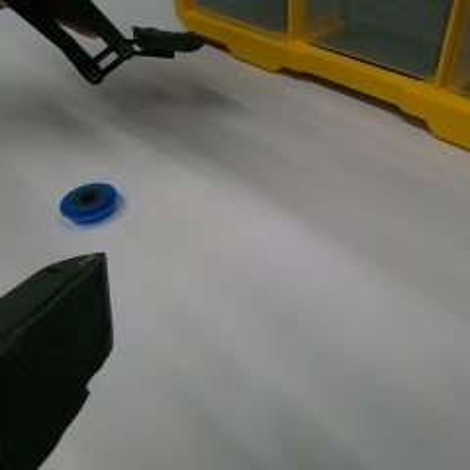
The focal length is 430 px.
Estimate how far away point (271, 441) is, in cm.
14.0
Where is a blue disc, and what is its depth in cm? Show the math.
Pixel: (89, 202)
Edges: (61, 202), (116, 202)
Size in pixels = 116 − 61 = 55 px
Physical size ≈ 2.9 cm
Distance = focal length × physical size ÷ size in pixels = 430 × 2.9 ÷ 55 = 22.7 cm
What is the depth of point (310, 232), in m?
0.21
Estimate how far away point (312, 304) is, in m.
0.18
